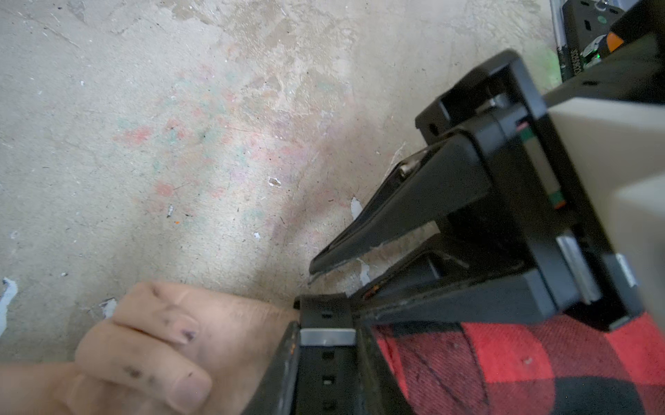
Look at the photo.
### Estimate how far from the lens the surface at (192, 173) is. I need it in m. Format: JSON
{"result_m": 0.167}

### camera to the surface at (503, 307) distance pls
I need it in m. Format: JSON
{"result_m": 0.085}

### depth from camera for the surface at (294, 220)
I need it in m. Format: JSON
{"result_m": 0.166}

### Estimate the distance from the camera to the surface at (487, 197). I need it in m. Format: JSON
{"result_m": 0.088}

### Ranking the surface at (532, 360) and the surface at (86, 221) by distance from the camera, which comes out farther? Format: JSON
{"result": "surface at (86, 221)"}

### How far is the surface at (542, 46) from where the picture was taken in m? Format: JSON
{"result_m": 0.256}

